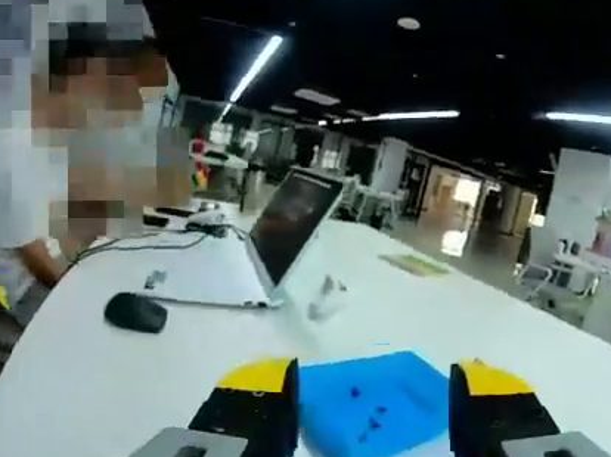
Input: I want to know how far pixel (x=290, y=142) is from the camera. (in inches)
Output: 196.3
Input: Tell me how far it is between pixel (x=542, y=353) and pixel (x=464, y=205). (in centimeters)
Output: 441.1
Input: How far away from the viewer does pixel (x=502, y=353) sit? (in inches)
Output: 18.7
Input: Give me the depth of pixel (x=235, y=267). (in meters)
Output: 0.660
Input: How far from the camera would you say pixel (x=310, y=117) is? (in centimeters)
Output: 489.0
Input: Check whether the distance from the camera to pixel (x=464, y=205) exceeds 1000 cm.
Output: No
